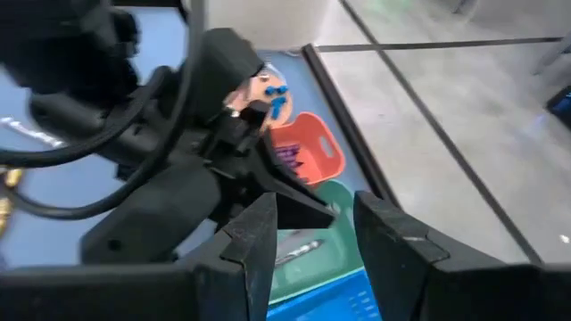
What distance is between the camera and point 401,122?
70.63 inches

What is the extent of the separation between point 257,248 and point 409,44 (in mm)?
2644

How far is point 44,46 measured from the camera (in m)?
0.13

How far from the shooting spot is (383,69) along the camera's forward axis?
2.06 metres

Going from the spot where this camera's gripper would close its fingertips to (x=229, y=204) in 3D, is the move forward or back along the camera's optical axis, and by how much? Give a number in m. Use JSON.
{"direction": "forward", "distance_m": 0.065}

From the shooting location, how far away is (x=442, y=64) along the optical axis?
2254mm

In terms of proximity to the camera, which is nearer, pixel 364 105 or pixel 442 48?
pixel 364 105

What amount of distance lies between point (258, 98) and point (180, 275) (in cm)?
40.0

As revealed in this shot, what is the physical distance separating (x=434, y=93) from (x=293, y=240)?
80.68 inches

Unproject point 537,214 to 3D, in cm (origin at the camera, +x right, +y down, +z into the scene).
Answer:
(141.0, 30.9, 160.0)

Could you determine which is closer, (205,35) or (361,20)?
(205,35)

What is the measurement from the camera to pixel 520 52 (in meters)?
2.62

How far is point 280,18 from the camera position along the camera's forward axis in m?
0.26

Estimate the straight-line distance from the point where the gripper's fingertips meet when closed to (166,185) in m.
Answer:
0.06

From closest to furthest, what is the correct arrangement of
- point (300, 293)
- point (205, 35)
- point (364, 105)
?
1. point (205, 35)
2. point (300, 293)
3. point (364, 105)

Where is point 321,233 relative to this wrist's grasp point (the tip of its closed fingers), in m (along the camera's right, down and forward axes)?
(0.036, 0.073, 0.250)

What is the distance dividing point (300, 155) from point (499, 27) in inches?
134.69

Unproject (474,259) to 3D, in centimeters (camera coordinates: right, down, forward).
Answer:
(3.9, 2.1, 5.9)

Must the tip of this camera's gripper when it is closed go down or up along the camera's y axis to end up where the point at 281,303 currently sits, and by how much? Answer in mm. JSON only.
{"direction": "down", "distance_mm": 113}

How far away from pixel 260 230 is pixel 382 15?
2857 millimetres

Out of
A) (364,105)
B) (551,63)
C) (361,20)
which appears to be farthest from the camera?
(551,63)

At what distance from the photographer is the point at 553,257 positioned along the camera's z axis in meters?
1.46

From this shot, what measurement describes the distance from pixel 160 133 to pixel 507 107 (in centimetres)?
261.0

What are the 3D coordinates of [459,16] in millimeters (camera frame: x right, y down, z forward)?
(1703, -1386, 2800)

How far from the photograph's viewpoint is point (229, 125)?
19.0 centimetres

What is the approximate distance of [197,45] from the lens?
158 millimetres
